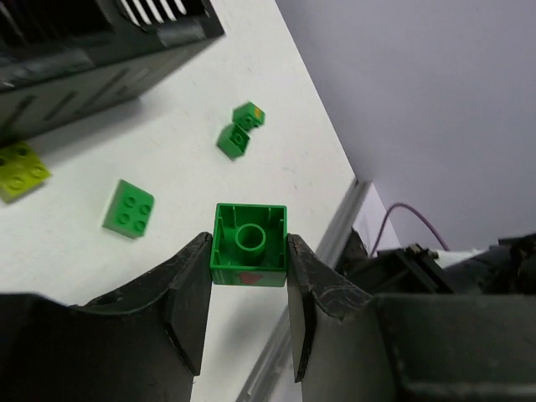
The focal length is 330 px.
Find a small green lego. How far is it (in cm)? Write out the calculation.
Location: (131, 207)
Edge pixels: (121, 234), (138, 188)
Apparent span = √((138 − 121)² + (234 − 188)²) = 49 px
True span ≈ 4.4 cm
Distance = focal length × true span ÷ apparent span = 330 × 4.4 ÷ 49 = 29.6 cm
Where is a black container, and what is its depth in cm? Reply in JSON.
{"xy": [77, 58], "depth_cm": 16.3}
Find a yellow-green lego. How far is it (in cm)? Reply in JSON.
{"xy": [23, 172], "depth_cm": 23.2}
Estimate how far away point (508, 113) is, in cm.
59.4
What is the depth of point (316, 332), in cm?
6.5
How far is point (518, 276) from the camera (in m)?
0.28
